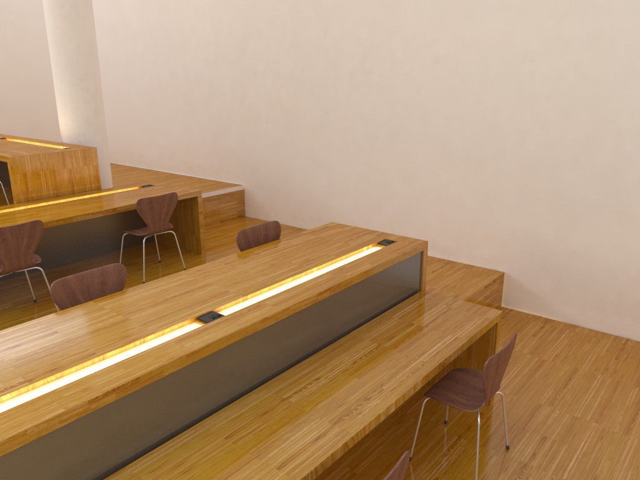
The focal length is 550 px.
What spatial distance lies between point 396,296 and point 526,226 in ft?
5.77

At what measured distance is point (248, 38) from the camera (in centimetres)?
593

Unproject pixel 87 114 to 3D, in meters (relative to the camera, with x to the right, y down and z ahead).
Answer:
(-2.24, -1.21, 5.32)

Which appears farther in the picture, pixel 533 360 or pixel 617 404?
pixel 533 360

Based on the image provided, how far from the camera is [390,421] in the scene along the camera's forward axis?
3.19 m

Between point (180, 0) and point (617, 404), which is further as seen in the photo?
point (180, 0)

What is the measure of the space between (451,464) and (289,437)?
1.16 metres

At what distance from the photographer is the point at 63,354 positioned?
2069mm

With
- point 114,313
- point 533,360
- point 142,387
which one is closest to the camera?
point 142,387

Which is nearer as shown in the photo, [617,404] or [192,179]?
[617,404]

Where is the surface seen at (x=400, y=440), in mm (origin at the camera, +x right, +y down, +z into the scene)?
(439, 1095, 3029)

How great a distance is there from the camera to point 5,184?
636 cm

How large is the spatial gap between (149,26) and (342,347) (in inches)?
224

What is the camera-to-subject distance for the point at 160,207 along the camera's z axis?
442 cm

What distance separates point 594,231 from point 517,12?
5.73ft

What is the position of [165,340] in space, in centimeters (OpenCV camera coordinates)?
(-62, 40, 223)

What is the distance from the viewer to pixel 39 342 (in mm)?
2168

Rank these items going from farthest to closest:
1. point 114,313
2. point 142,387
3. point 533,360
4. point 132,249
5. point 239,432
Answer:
point 132,249 → point 533,360 → point 114,313 → point 239,432 → point 142,387

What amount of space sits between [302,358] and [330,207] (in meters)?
3.20

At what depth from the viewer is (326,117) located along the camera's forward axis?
5.51 metres

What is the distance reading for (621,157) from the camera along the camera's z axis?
3950mm

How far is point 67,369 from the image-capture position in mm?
1969

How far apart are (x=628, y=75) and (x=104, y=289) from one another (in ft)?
11.9
